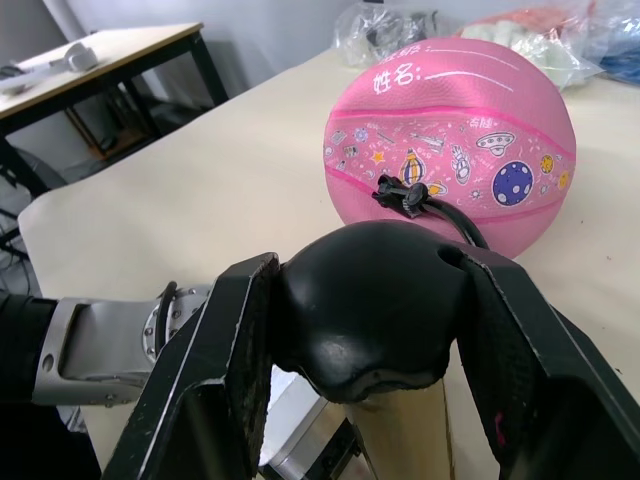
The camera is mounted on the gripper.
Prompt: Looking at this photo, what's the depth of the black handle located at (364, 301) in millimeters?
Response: 73 mm.

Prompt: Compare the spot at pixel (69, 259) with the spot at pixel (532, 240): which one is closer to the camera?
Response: The spot at pixel (532, 240).

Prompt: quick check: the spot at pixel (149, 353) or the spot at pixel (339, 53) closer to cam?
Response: The spot at pixel (149, 353).

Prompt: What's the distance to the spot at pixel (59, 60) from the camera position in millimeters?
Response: 1260 mm.

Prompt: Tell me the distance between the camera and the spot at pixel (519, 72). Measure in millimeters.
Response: 232 mm.

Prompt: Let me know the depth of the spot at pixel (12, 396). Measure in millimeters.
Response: 221 mm.

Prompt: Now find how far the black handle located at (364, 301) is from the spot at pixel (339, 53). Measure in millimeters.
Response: 761 mm.

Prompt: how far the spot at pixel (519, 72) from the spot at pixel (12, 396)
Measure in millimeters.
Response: 353 mm.

